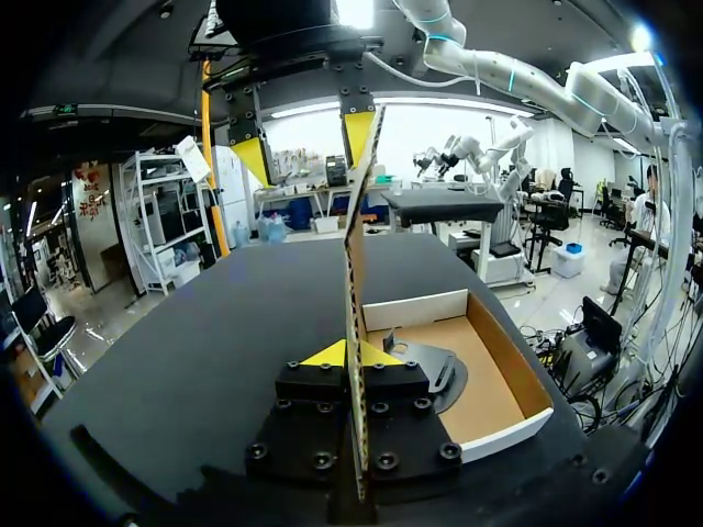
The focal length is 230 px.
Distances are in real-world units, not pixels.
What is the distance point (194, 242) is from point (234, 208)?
3.971 feet

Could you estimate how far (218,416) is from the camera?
0.160 m

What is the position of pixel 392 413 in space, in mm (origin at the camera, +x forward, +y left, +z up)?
(63, -13, -51)

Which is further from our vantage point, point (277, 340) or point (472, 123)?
point (472, 123)

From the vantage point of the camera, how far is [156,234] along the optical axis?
210.8 centimetres

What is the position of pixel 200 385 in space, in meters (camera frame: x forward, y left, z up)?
(0.195, 0.177, -0.149)

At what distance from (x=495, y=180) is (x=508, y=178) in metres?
0.243

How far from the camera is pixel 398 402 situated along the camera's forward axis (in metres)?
0.068

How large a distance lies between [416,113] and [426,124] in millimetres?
320

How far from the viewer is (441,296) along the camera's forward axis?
0.888ft

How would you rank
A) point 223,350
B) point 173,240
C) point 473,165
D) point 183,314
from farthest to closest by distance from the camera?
point 173,240 > point 473,165 > point 183,314 > point 223,350

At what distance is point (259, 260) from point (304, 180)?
447.9cm

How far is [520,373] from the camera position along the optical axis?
14.0cm

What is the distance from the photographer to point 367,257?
1.765 feet

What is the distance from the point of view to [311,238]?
3.889 meters

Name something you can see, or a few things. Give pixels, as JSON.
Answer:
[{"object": "upright lid", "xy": [357, 275]}]

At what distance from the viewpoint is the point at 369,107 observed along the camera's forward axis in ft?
0.402

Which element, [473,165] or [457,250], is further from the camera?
[457,250]
